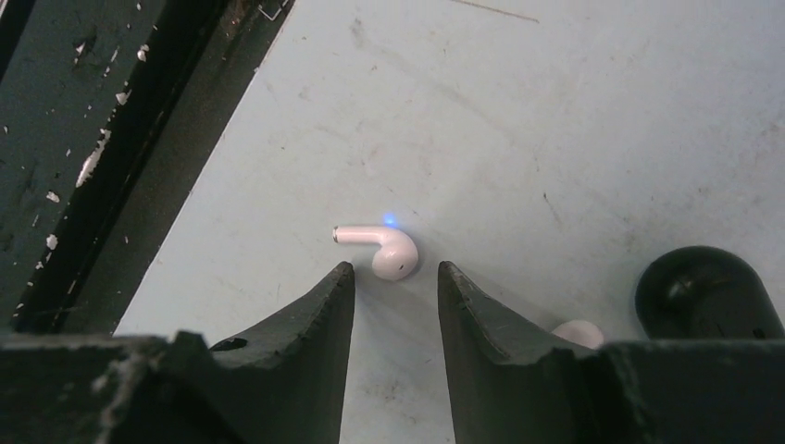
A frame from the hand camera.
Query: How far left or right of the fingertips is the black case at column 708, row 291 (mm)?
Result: right: 103
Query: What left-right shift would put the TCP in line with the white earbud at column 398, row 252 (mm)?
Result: right: 2
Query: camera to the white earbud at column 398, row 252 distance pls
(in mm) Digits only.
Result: 147
